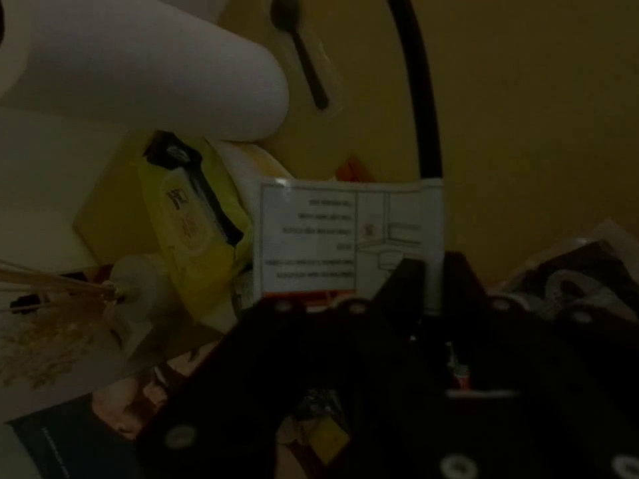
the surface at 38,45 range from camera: 0.308 meters.
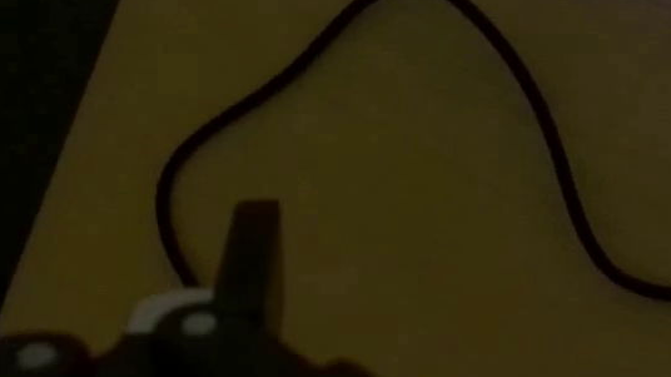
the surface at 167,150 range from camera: 0.550 meters.
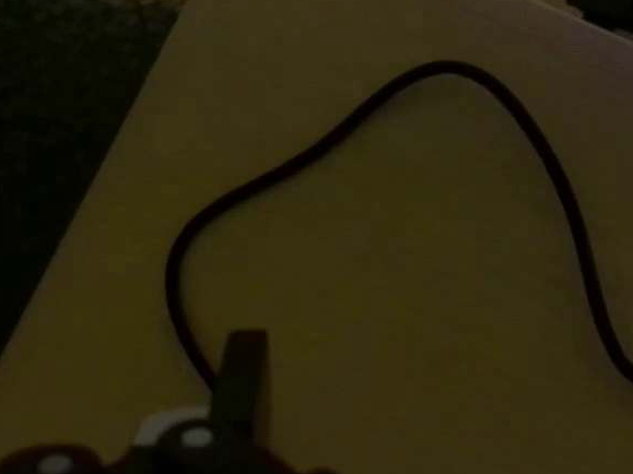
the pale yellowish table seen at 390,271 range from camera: 0.450 meters.
